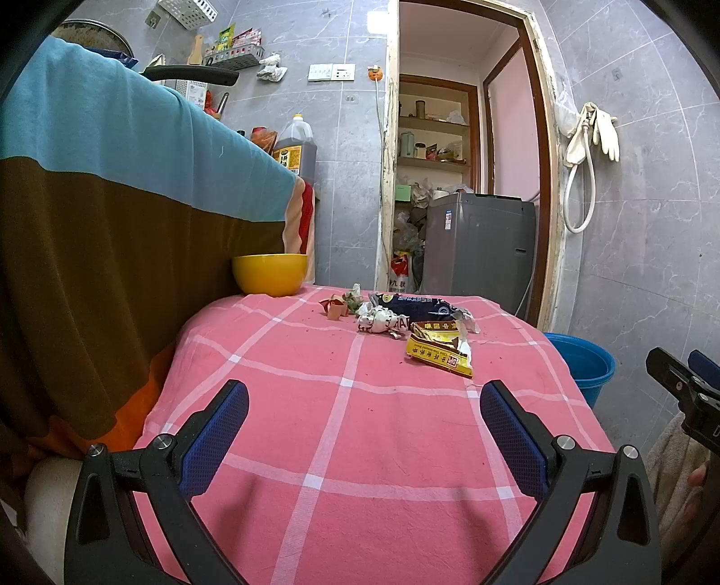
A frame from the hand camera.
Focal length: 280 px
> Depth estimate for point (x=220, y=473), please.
12.0 cm
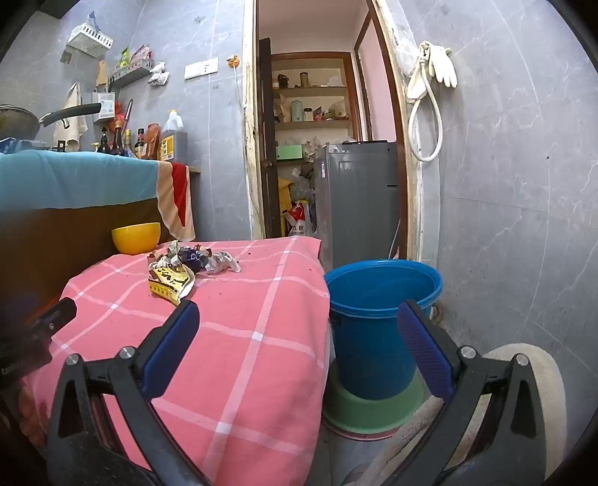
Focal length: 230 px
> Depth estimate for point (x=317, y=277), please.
32.4 cm
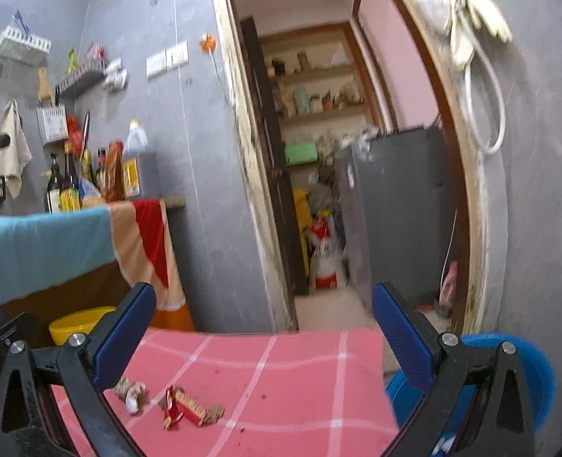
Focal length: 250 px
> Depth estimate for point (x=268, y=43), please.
172.9 cm
